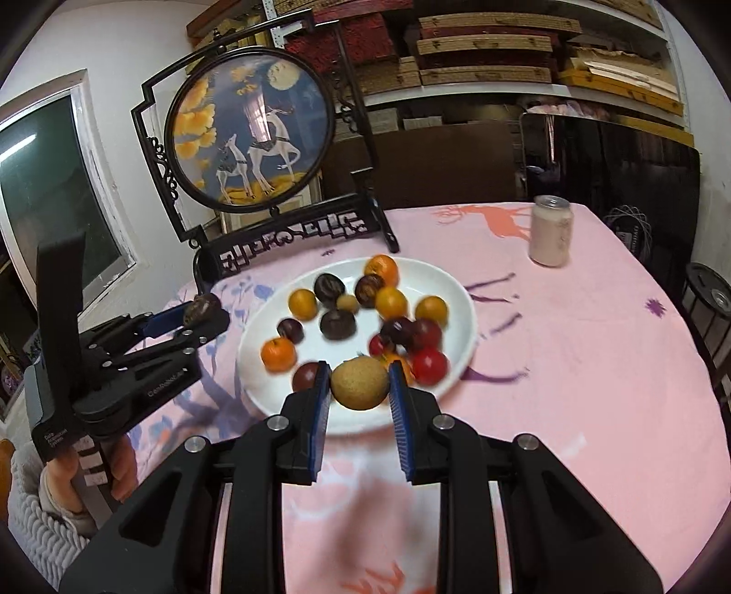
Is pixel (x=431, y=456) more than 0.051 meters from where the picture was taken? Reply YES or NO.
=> YES
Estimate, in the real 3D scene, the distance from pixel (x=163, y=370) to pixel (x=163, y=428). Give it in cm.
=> approx 22.7 centimeters
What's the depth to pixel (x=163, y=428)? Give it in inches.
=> It's about 10.0 inches away.
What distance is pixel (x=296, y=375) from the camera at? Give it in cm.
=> Roughly 23.7 centimeters from the viewpoint.
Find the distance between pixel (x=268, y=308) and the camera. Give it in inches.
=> The depth is 13.8 inches.
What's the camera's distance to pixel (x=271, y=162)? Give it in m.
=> 0.426 meters, roughly.
